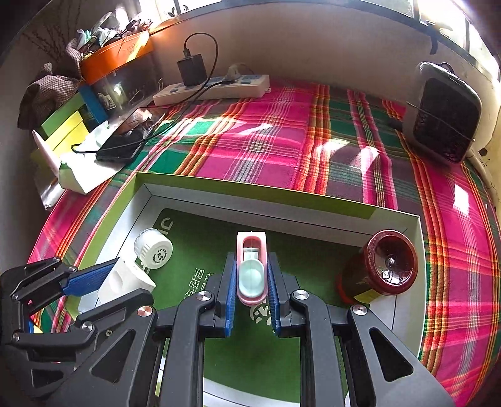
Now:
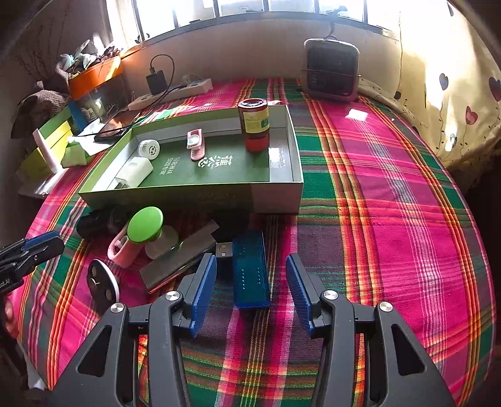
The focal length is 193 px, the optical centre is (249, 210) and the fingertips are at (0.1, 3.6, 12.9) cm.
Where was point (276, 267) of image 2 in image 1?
out of view
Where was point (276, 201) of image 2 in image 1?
out of view
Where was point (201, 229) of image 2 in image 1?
out of view
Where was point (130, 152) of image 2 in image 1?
[134, 215]
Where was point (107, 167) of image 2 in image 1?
[105, 241]
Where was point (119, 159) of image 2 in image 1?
[119, 230]
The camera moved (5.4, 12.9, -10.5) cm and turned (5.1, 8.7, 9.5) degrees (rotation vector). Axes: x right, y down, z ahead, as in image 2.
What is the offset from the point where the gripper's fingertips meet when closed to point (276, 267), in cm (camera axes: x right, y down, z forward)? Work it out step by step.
Match in image 1: out of view, so can't triangulate
Estimated depth ≈ 13.1 cm
Right of the camera ≈ 1.9 cm
Down from the camera ≈ 4.1 cm
Offset = (right, down, depth) - fingertips = (1.9, 4.1, 13.1) - (0.1, 3.6, 12.9) = (1.8, 0.5, 0.2) cm
Between the fingers? yes
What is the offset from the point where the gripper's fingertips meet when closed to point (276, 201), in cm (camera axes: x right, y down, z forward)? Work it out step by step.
Match in image 1: out of view, so can't triangulate
Estimated depth ≈ 14.7 cm
Right of the camera = (x - centre x) · depth / focal length = (276 - 249) · 14.7 / 193 = 2.1 cm
Down from the camera = (y - centre y) · depth / focal length = (201 - 210) · 14.7 / 193 = -0.7 cm
Offset = (right, down, depth) - fingertips = (2.1, -0.7, 14.7) - (0.1, 3.6, 12.9) = (2.0, -4.3, 1.8) cm
Between the fingers? no
